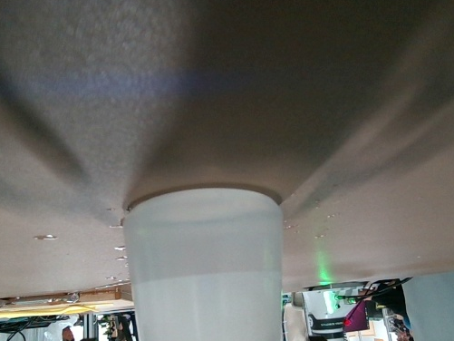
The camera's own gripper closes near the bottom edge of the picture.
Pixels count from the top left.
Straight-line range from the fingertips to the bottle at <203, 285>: 5cm.
